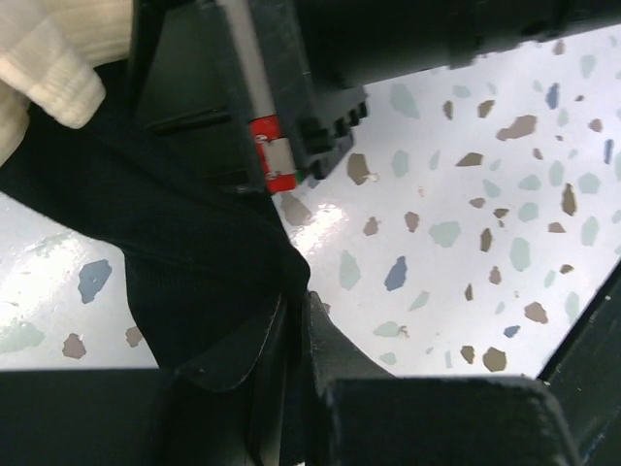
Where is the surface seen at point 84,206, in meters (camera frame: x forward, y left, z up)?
(0.139, 0.086, 0.011)

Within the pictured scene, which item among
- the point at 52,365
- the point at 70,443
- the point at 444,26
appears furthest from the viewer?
the point at 52,365

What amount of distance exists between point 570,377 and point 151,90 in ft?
0.956

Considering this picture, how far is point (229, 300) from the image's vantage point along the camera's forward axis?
150mm

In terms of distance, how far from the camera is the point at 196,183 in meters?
0.134

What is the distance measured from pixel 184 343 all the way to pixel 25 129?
9.6 cm

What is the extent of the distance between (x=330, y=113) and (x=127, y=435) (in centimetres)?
8.7

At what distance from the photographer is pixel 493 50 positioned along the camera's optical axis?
9.6cm

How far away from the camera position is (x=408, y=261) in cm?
20.7

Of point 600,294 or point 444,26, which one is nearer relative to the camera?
point 444,26

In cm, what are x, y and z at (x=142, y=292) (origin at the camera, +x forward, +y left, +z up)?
(15.0, 7.0, -2.3)

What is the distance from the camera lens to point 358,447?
3.0cm

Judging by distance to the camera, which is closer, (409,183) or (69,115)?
(69,115)

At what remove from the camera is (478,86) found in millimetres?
213

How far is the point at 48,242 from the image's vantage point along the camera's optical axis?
0.155 meters

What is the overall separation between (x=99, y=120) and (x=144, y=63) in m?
0.029

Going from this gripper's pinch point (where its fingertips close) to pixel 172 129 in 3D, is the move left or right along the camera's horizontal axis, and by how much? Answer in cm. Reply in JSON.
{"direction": "left", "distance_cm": 4.1}

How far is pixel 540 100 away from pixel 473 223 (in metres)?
0.088

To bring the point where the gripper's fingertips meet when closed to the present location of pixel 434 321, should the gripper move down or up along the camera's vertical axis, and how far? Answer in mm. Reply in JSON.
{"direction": "down", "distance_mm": 24}

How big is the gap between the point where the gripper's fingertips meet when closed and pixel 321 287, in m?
0.046

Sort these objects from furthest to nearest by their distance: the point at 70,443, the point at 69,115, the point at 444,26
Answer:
the point at 69,115 → the point at 444,26 → the point at 70,443

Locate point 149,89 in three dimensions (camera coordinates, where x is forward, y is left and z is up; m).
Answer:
(0.125, 0.055, 0.049)

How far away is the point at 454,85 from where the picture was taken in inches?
8.20

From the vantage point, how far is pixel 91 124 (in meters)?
0.133

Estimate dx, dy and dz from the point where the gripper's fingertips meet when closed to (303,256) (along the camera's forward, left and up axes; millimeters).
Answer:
(41, -1, 14)

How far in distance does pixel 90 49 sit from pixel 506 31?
4.84 inches

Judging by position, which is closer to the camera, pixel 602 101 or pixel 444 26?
pixel 444 26
